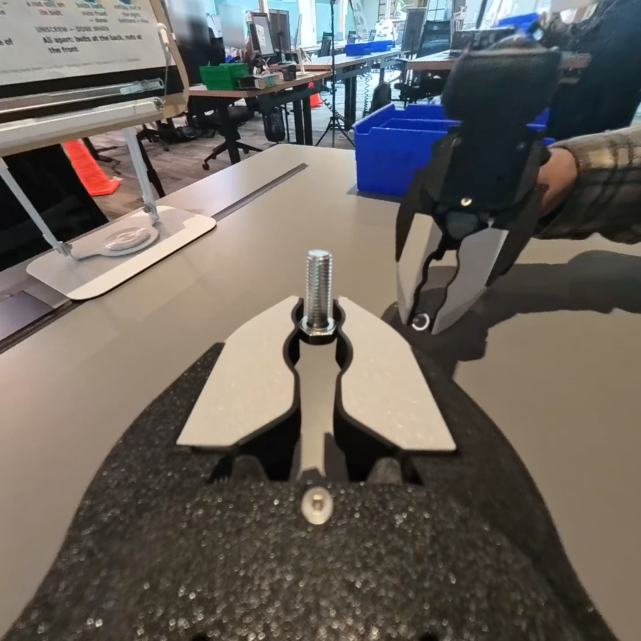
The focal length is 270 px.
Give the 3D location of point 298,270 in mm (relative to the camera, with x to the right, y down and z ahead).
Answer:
(-28, -63, 344)

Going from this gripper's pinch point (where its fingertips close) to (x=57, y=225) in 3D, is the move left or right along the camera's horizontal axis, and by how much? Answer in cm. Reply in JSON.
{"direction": "left", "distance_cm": 92.9}

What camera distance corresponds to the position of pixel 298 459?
18.9 centimetres

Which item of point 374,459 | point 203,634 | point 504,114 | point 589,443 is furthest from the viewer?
point 589,443

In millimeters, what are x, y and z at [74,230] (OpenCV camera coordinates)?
(-915, -333, 999)

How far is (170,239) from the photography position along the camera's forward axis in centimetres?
40.9

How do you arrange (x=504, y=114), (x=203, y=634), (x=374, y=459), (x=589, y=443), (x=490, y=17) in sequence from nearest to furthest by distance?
(x=203, y=634), (x=374, y=459), (x=504, y=114), (x=589, y=443), (x=490, y=17)

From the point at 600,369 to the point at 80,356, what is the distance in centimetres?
47.1

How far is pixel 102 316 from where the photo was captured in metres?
0.301

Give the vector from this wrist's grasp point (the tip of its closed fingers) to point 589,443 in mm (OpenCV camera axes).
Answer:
(188, 95, 43)

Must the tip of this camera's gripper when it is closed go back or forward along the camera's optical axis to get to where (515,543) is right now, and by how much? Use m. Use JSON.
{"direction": "back", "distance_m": 0.095}

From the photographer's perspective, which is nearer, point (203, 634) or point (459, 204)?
point (203, 634)

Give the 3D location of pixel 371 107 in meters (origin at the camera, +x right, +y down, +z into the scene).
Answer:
(0.772, -3.238, 4.078)

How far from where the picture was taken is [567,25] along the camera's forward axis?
1.100 m

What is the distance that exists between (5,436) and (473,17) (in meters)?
3.263

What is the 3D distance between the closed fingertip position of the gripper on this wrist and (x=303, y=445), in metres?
0.113

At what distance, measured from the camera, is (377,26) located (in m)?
4.294

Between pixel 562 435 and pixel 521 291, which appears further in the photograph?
pixel 521 291

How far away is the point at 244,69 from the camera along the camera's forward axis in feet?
6.444

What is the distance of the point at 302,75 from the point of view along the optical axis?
2.437 meters

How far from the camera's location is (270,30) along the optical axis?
9.027 ft

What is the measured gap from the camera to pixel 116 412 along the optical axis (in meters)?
0.220

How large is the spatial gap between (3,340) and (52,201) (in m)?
0.954

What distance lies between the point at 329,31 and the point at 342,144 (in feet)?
11.873

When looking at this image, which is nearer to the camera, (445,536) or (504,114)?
(445,536)

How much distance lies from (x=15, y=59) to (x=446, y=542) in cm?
44.8

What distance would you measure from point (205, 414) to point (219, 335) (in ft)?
0.709
